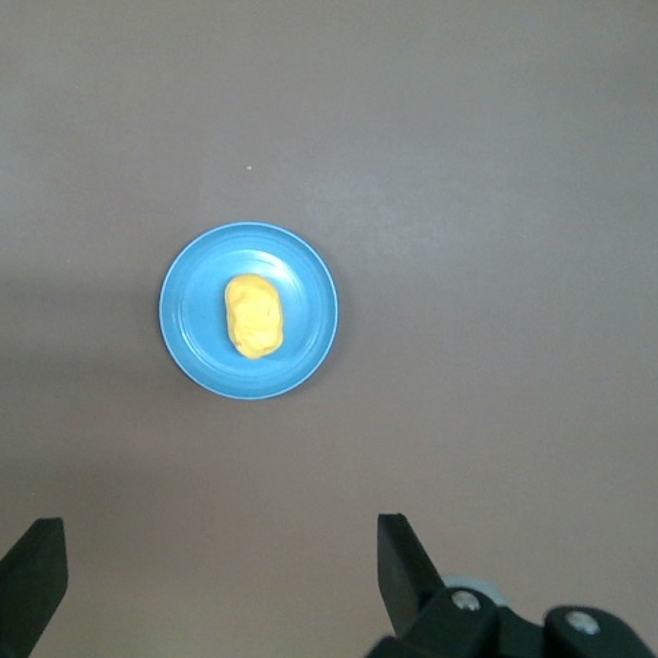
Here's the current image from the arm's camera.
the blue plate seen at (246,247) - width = 19.8 centimetres
